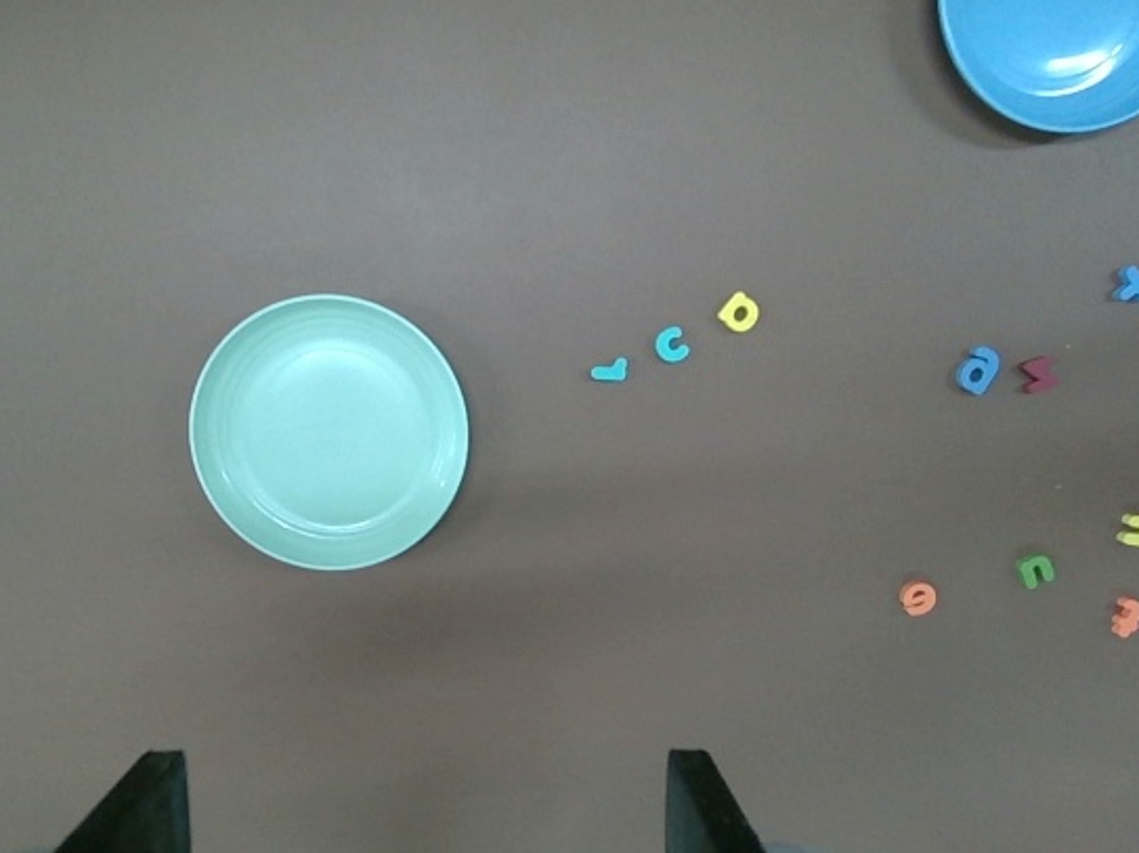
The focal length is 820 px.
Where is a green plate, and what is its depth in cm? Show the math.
Pixel: (328, 409)
Opposite edges: (189, 432), (466, 432)
Size in the image = 466 - 189 = 277 px
True size ≈ 19.8 cm
Depth = focal length × true size / size in the image = 820 × 19.8 / 277 = 58.6 cm
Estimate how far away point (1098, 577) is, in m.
0.633
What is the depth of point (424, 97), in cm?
56.4
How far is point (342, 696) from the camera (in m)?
0.635
